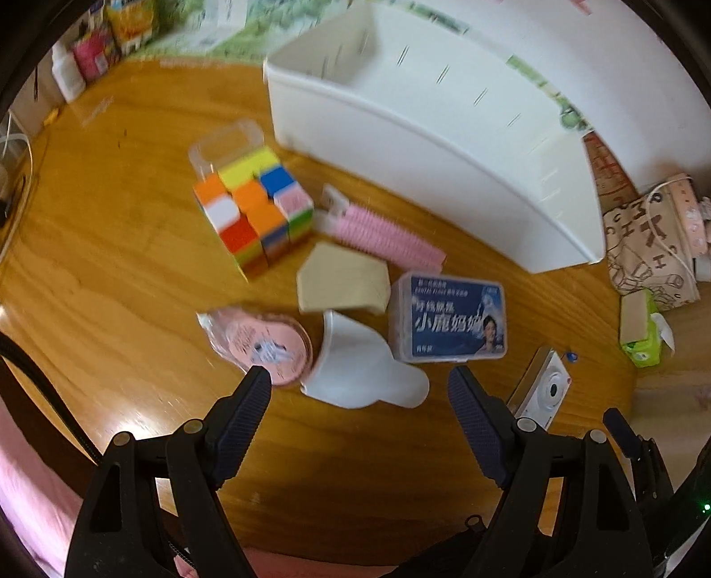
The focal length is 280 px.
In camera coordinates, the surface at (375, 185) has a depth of 8.8 inches.
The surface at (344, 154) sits 7.7 inches from the camera.
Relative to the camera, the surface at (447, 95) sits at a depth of 11.2 inches.
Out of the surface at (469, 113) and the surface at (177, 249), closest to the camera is the surface at (177, 249).
